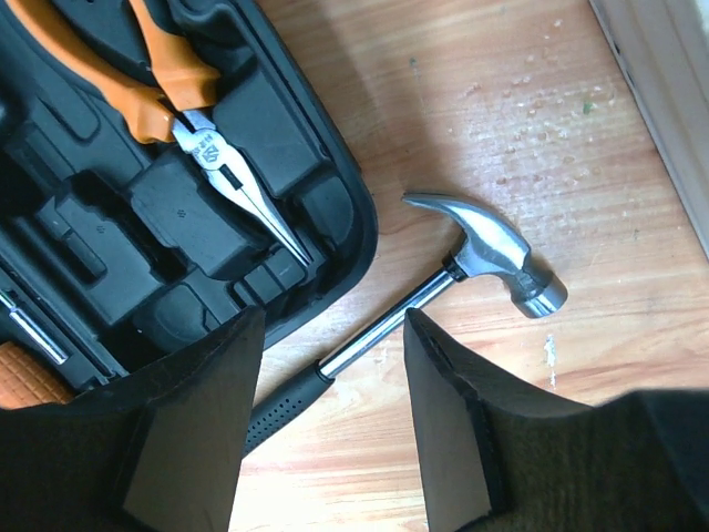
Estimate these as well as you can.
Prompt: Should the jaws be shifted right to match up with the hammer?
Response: yes

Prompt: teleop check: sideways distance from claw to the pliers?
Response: left by 62 mm

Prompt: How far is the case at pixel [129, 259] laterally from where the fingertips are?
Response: left by 88 mm

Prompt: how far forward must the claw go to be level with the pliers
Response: about 64 mm

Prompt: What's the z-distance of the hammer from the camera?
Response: about 166 mm

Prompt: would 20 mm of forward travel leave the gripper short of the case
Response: yes

